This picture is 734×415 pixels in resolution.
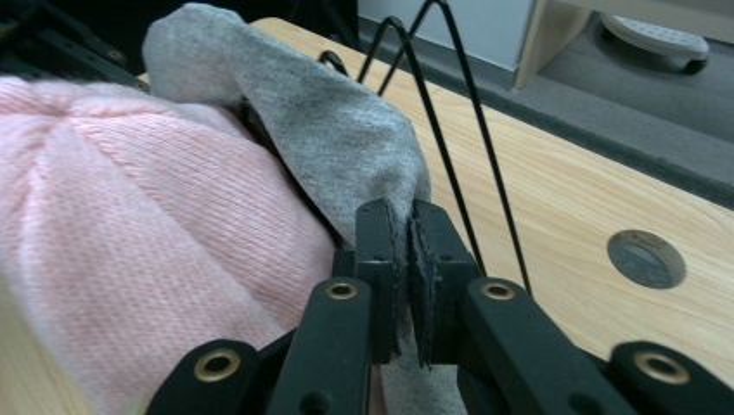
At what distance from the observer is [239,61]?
118mm

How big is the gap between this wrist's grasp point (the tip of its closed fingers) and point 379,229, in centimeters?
2.2

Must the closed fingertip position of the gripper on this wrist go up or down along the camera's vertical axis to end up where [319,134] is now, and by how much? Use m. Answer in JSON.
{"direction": "up", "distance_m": 0.029}

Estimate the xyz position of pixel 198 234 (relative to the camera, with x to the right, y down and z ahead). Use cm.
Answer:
(-4.0, 0.6, 8.9)

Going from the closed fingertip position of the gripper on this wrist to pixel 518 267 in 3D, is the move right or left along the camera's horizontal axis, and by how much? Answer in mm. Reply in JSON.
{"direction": "right", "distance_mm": 100}

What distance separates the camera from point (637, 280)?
10.14 inches

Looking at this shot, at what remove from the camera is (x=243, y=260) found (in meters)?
0.094

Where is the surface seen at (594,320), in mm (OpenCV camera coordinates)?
(147, 73, 241)

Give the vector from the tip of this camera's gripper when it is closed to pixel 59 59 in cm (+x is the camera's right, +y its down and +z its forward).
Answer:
(-15.4, -7.7, 6.5)

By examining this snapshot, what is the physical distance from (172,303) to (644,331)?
27.2 centimetres

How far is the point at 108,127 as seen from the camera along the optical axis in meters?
0.083

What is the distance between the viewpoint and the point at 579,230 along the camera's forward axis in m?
0.285

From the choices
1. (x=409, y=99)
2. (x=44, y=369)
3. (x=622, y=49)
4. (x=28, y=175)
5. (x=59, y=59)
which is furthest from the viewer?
(x=622, y=49)

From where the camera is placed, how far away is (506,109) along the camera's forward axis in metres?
1.310

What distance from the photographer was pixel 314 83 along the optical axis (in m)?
0.117

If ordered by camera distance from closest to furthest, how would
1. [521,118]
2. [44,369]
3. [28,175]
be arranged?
[28,175] → [44,369] → [521,118]

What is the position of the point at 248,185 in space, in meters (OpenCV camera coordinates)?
(-0.031, -0.006, 0.099)

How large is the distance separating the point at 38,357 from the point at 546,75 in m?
1.599

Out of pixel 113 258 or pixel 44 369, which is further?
pixel 44 369

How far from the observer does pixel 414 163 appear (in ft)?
0.397

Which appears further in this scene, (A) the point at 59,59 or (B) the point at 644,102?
(B) the point at 644,102

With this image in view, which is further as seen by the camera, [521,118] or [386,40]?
[386,40]

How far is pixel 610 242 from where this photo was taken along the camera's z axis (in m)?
0.279

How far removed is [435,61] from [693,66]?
921 mm
